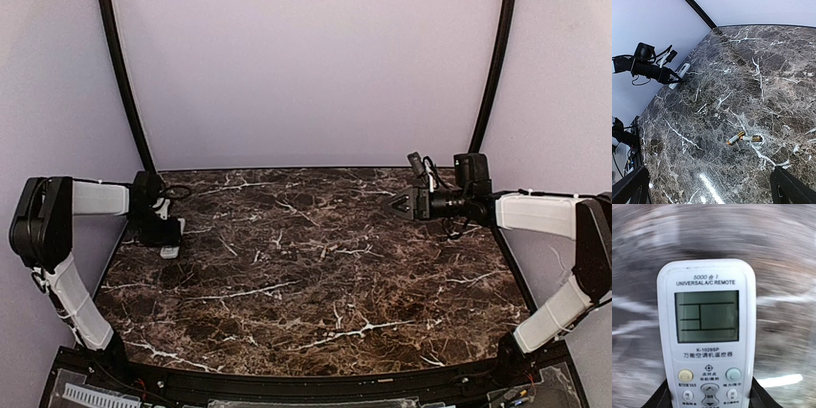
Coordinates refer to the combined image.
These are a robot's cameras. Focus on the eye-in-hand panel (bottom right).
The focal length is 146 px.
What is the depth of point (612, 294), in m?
0.10
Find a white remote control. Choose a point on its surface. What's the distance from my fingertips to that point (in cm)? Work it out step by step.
Where the fingertips would meet: at (711, 383), depth ≈ 9.2 cm
White remote control: at (706, 332), depth ≈ 6.8 cm
Forward = object depth - fingertip depth = 6.8 - 9.2 = -2.4 cm
Right of the fingertips ≈ -0.3 cm
Down from the fingertips ≈ -4.2 cm
Straight-line distance = √(forward² + right² + down²) = √((-2.4)² + (-0.3)² + (-4.2)²) = 4.8 cm
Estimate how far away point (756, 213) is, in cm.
10.1
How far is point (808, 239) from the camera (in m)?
0.10
